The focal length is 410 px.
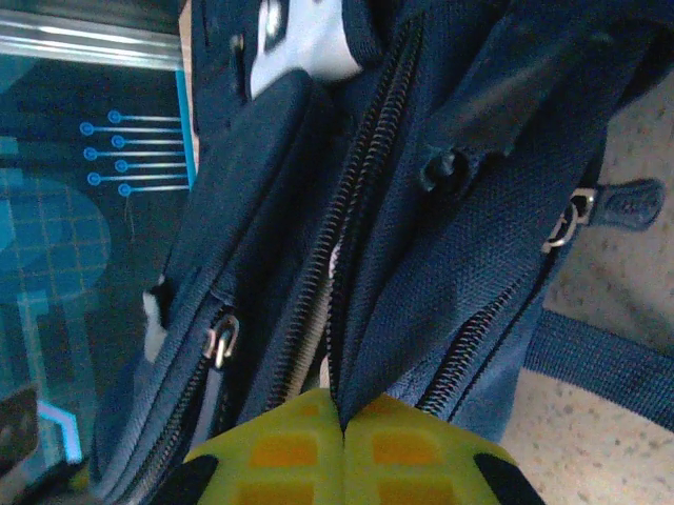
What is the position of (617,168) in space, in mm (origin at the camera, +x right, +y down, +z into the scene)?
(94, -30, 138)

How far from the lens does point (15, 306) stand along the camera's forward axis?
1.837 ft

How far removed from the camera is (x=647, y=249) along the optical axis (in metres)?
0.13

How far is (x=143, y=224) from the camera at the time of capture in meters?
0.64

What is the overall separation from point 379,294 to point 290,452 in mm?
35

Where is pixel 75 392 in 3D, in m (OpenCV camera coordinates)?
(-0.388, 0.201, 0.602)

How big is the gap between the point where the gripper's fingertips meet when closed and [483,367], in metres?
0.04

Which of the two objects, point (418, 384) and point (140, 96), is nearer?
point (418, 384)

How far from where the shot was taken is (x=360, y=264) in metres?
0.09

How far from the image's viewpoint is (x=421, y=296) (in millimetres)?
81

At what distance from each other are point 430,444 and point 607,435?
12.3 centimetres

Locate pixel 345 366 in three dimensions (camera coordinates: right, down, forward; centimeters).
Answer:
(0.1, 2.2, 8.2)

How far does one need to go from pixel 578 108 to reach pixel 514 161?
0.055 ft

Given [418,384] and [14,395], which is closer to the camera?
[418,384]

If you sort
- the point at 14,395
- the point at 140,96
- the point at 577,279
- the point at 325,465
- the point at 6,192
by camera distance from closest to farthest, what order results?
1. the point at 325,465
2. the point at 577,279
3. the point at 14,395
4. the point at 6,192
5. the point at 140,96

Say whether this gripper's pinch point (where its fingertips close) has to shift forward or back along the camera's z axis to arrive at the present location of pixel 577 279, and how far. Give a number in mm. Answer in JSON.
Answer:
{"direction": "forward", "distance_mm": 60}

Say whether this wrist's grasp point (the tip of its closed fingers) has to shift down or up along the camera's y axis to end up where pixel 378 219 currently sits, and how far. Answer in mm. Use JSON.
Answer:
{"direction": "up", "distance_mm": 43}

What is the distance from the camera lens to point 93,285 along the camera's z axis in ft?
2.00

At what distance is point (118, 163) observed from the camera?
24.39 inches

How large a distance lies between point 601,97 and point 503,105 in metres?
0.02

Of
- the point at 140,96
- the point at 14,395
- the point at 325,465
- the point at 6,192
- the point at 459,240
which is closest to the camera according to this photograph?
the point at 325,465

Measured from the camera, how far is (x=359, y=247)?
0.295 ft

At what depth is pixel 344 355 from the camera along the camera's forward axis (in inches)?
3.31

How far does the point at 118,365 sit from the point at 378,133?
2.194ft

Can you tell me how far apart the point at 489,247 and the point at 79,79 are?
69.5 cm

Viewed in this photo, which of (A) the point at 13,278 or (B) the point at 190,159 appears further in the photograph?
(B) the point at 190,159

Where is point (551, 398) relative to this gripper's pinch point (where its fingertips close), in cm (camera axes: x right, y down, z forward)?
(8.6, 2.4, 7.6)
